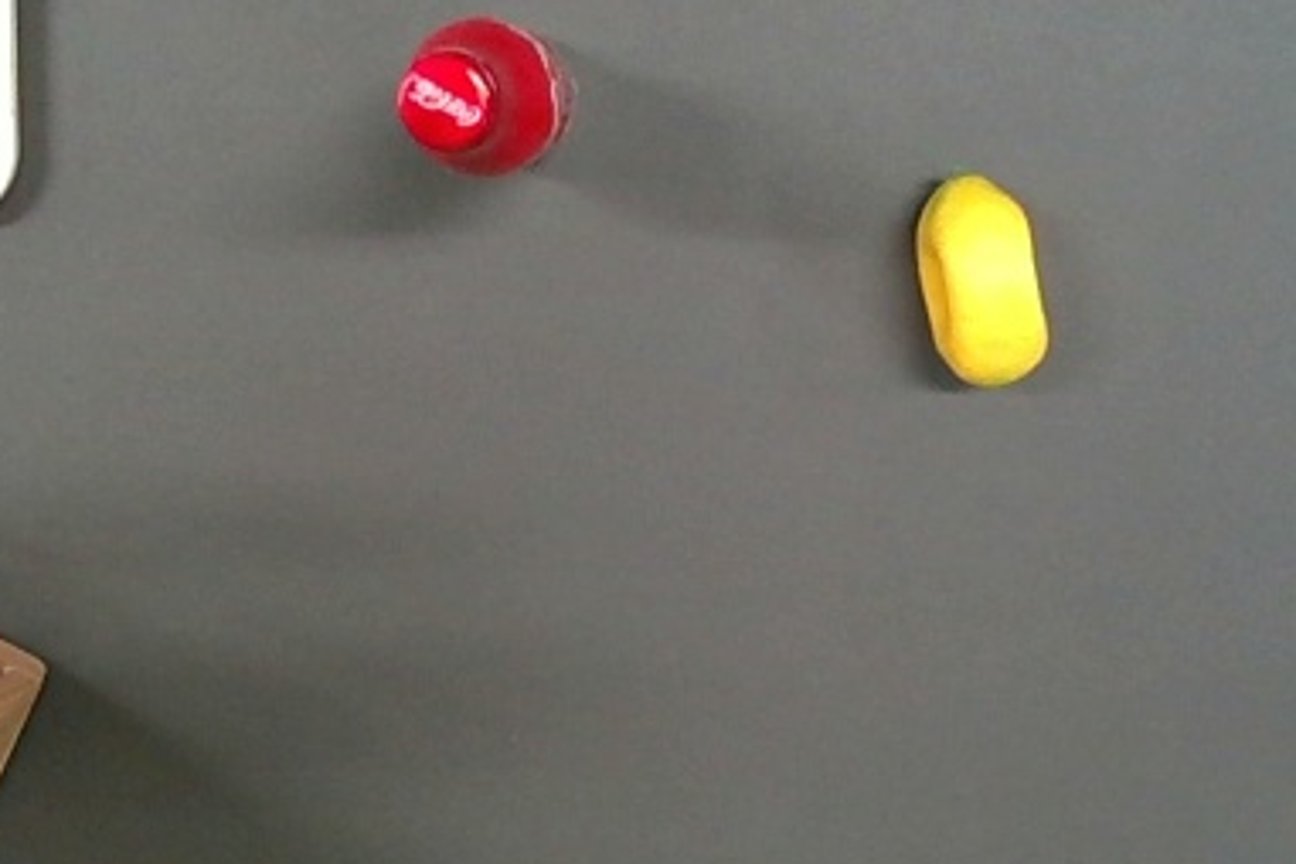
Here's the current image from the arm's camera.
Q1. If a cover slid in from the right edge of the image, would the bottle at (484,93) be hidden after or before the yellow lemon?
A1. After.

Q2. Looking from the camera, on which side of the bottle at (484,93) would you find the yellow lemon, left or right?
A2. Right.

